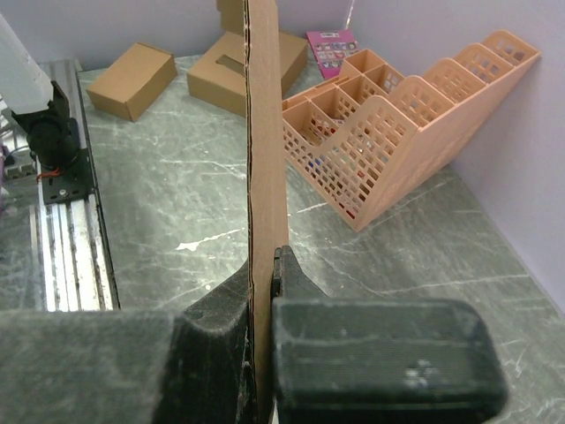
the smaller cardboard box at pixel column 126, row 88 - width (cm) ... 12
